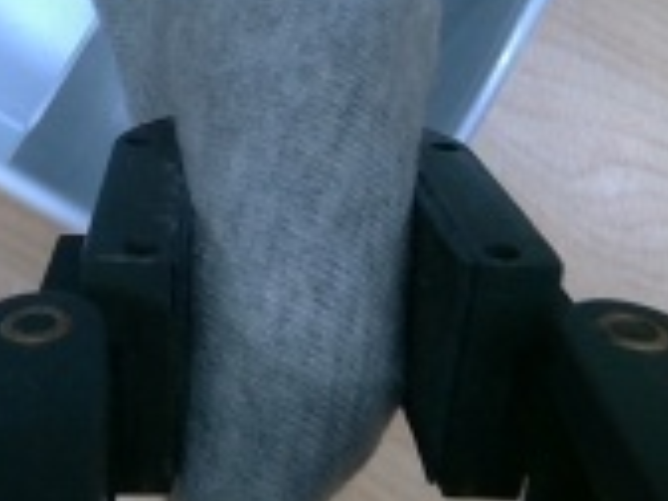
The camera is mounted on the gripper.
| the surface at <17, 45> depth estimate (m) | 0.195 |
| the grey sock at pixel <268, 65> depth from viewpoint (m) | 0.077 |
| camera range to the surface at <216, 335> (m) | 0.082 |
